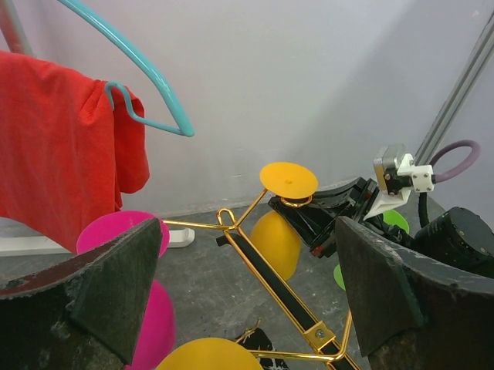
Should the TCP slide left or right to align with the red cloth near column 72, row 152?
Looks like left.
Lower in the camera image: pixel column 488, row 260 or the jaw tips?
In the camera image, pixel column 488, row 260 appears lower than the jaw tips.
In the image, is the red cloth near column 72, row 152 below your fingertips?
No.
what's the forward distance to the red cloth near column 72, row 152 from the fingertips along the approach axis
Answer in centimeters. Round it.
12 cm more.
